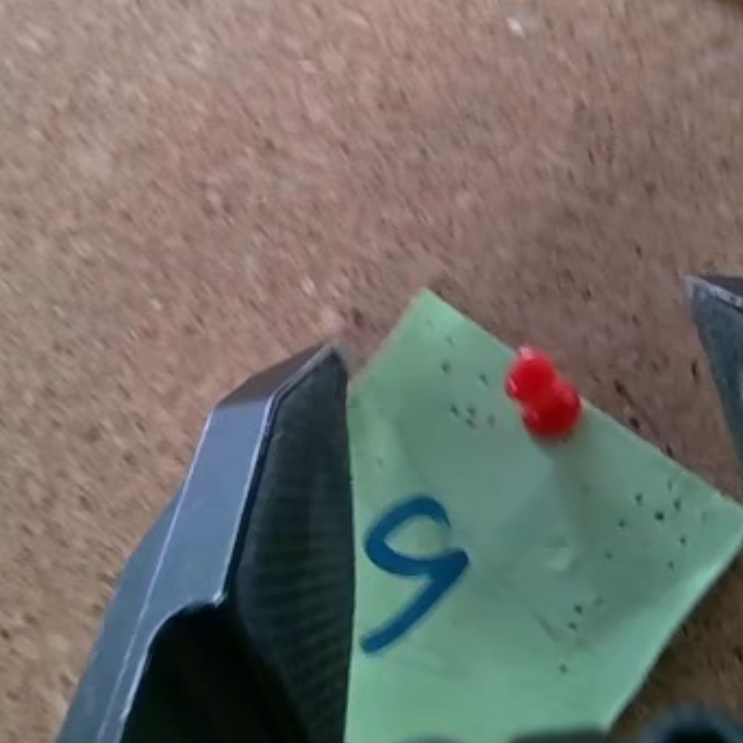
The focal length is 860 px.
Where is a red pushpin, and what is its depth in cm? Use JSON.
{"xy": [542, 394], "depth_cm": 11.4}
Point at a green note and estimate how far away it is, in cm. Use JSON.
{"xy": [537, 544], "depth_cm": 11.5}
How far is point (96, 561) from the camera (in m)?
0.121
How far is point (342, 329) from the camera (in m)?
0.132
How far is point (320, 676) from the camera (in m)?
0.078
